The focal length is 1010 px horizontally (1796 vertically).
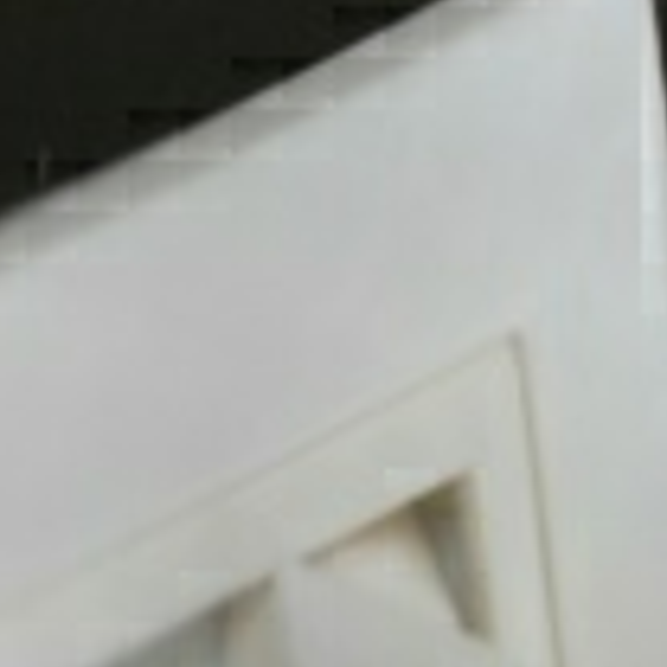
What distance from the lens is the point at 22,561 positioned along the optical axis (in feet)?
0.37

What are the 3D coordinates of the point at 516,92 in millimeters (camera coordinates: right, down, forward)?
(21, -15, 114)

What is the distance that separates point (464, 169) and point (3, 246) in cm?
5.4

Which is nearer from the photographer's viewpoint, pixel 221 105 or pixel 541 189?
pixel 541 189

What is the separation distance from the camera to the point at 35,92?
0.445 feet

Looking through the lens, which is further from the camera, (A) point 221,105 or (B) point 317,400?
(A) point 221,105

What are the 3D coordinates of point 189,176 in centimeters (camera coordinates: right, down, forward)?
(-1.6, -1.0, 11.2)

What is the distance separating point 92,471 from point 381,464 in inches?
1.27

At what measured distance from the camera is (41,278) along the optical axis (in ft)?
0.36

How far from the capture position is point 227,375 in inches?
4.48

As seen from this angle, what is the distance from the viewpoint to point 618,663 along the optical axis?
0.405ft

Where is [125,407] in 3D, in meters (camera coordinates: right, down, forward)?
(-0.023, 0.005, 0.113)

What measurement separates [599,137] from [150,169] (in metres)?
0.05

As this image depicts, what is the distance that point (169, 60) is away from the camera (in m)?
0.14

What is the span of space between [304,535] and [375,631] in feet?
0.03

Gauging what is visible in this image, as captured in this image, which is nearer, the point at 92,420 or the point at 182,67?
the point at 92,420

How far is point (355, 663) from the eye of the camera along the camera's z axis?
10.6 centimetres

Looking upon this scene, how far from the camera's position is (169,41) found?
0.14m

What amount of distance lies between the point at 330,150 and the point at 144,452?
0.092ft

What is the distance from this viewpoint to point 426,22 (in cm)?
12.9

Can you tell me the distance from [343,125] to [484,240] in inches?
0.70
